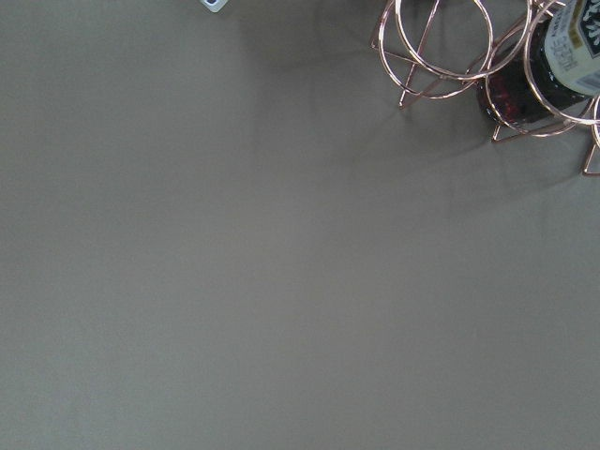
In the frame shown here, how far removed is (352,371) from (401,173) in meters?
0.187

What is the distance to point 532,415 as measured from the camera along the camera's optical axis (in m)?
0.407

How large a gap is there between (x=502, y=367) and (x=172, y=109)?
383mm

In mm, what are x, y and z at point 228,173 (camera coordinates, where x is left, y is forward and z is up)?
(65, 390, 48)

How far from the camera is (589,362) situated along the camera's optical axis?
40.5 cm

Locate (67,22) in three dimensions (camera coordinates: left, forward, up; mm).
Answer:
(205, 381, 180)

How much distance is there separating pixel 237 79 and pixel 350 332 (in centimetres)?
24.9

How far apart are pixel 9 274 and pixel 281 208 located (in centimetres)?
25.5

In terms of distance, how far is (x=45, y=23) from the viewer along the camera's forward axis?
38.1 centimetres

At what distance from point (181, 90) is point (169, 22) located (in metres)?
0.060

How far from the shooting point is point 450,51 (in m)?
0.385

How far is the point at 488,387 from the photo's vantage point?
0.405m

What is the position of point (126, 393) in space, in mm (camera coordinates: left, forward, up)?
(162, 404, -154)

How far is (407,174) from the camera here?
0.392 m

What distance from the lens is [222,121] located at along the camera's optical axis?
387 millimetres

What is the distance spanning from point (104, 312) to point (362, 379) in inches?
9.63

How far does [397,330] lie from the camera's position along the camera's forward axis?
401 mm

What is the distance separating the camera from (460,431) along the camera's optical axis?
0.407m
